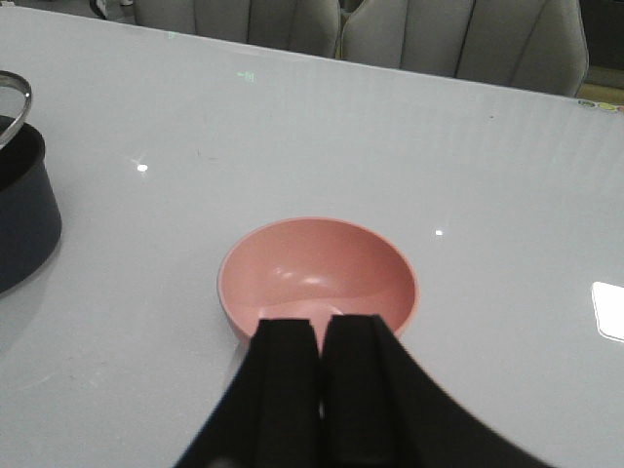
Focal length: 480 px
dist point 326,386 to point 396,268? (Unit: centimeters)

approximately 27.8cm

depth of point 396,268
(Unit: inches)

approximately 14.3in

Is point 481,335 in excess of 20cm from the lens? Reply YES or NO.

YES

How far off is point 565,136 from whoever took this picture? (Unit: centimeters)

approximately 66.8cm

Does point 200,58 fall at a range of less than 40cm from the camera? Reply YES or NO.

NO

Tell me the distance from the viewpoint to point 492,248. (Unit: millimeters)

approximately 465mm

